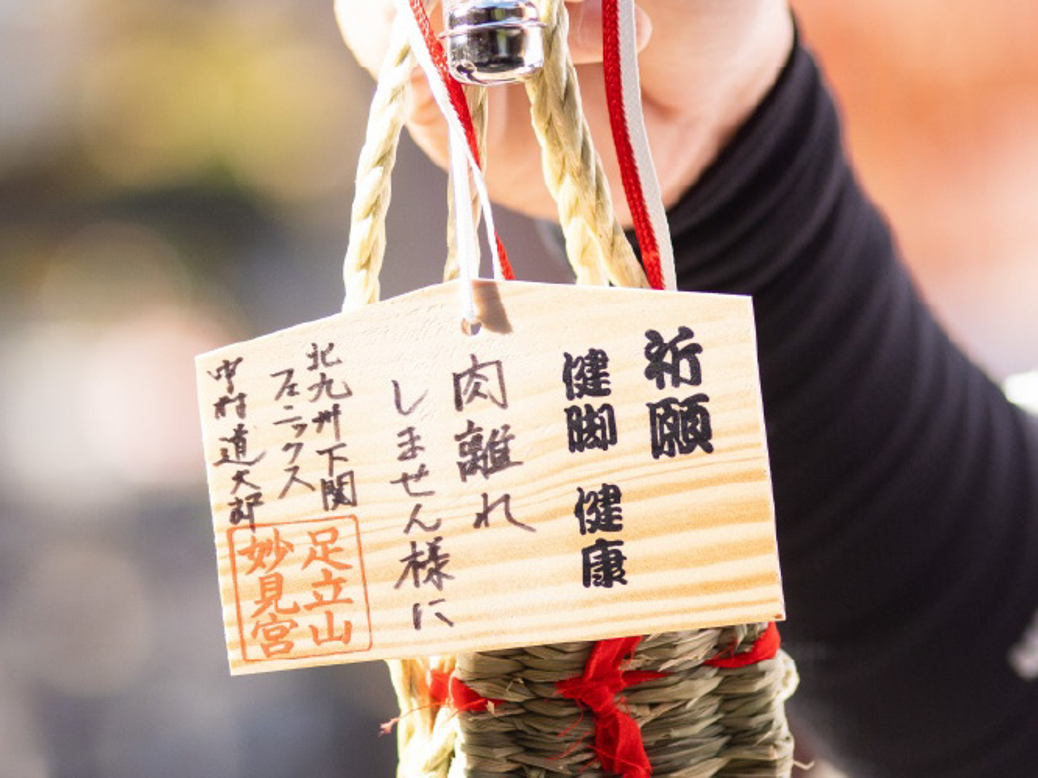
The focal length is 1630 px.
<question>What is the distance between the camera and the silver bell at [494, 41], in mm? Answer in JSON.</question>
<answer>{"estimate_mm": 258}</answer>
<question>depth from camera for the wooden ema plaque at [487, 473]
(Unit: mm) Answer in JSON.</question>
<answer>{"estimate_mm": 264}</answer>
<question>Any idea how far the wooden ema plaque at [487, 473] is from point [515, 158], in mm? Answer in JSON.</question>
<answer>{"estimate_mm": 144}</answer>
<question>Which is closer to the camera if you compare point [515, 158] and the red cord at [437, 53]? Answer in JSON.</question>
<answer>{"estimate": "red cord at [437, 53]"}</answer>
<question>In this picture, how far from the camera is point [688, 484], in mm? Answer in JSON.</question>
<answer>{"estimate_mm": 263}</answer>
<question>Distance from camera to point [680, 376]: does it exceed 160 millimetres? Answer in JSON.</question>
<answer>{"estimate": true}</answer>
